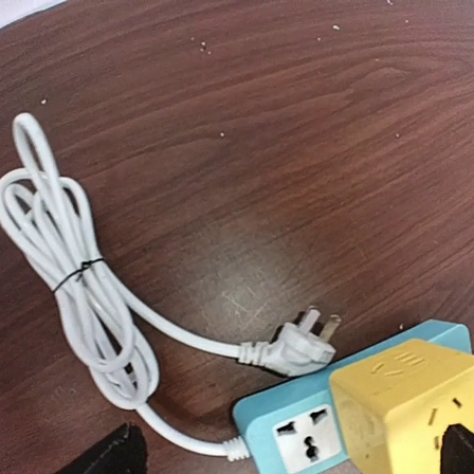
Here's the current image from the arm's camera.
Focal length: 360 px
Question: If someone blew on the yellow cube socket at pixel (399, 423) from the side facing the middle of the photo, which way would it drift in the image, right or left?
Answer: Right.

Question: To hide the yellow cube socket at pixel (399, 423), which half of the photo should you cover, the left or right?
Answer: Right.

Question: Suppose a depth sensor read the blue power strip at pixel (265, 409) as exactly as far away as the yellow cube socket at pixel (399, 423), and the reading for the yellow cube socket at pixel (399, 423) was accurate. Was the reading for the blue power strip at pixel (265, 409) too low or too high?
Answer: Too low.

Question: If a portrait-mode effect kept the foreground crisp and blurred the background, which of the yellow cube socket at pixel (399, 423) or the blue power strip at pixel (265, 409) would end up sharper?
Answer: The yellow cube socket.

